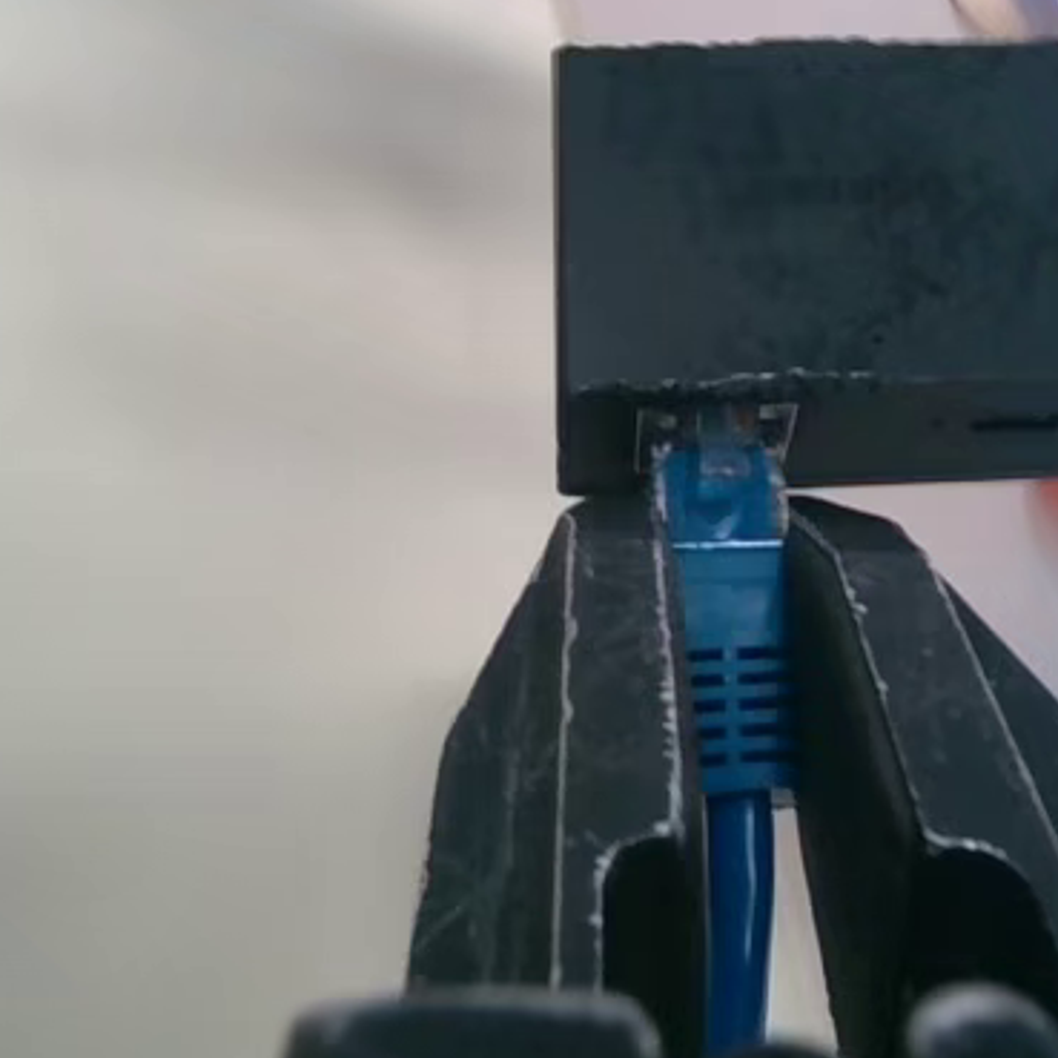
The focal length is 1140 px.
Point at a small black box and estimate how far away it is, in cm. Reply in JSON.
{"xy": [878, 236], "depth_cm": 9.8}
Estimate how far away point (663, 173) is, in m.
0.102
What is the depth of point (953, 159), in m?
0.103
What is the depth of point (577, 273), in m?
0.096
